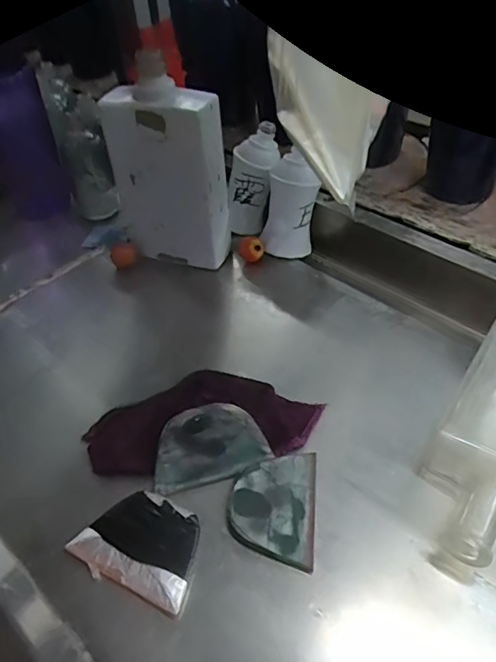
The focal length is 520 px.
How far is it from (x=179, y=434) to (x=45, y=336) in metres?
0.225

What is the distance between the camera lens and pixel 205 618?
317 mm

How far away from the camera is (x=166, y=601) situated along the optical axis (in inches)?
12.59

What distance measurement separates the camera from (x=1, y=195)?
693 mm

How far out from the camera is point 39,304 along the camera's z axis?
0.544 meters

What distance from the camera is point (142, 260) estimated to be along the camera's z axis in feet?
1.909

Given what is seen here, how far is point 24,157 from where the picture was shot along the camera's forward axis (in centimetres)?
63.8

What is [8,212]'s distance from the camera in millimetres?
681

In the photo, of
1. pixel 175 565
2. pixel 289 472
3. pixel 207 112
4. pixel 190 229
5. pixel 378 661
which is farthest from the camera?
pixel 190 229

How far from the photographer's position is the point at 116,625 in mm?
318

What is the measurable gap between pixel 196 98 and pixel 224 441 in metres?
0.308

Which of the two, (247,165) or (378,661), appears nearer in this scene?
(378,661)

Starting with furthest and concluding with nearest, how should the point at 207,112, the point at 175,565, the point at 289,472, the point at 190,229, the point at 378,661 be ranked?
the point at 190,229 → the point at 207,112 → the point at 289,472 → the point at 175,565 → the point at 378,661

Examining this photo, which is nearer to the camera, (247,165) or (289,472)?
(289,472)

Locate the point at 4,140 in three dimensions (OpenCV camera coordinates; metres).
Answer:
(-0.286, -0.223, 0.613)

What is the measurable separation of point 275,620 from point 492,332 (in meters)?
0.272

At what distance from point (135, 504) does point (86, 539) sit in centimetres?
3.8

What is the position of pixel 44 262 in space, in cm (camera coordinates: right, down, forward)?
(-25.6, -8.6, 65.8)

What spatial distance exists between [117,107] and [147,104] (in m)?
0.032

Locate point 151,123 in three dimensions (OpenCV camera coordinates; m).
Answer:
(-0.087, -0.187, 0.472)

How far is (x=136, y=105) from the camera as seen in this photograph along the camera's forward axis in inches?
18.36

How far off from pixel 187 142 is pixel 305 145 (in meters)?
0.155

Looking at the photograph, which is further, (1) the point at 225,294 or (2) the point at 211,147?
(1) the point at 225,294
